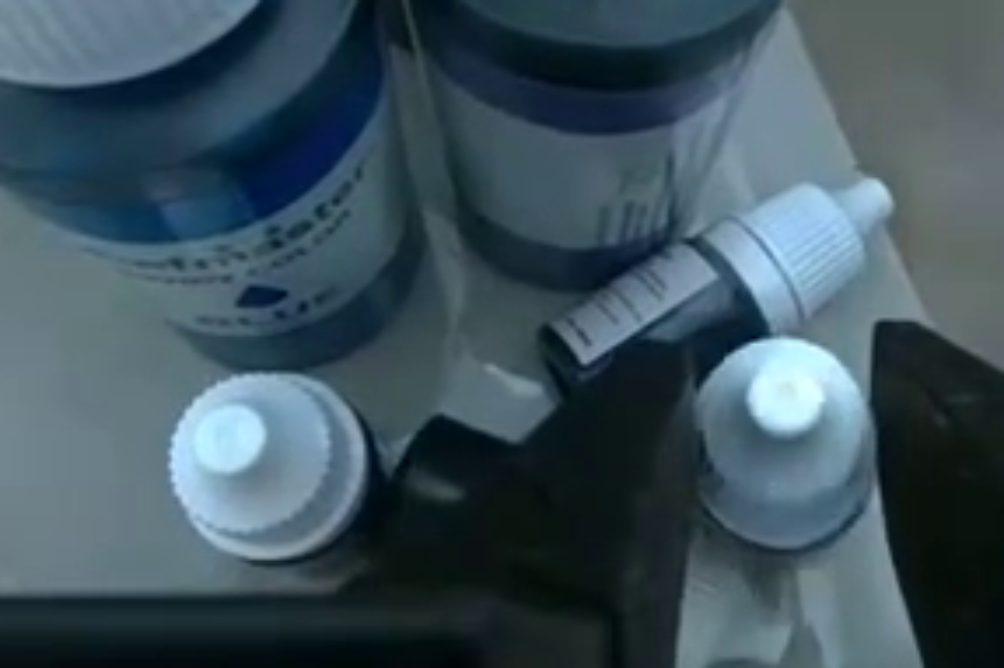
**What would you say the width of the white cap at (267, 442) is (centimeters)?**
Approximately 1.8 centimeters.

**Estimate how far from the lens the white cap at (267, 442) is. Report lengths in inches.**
Roughly 4.0 inches.

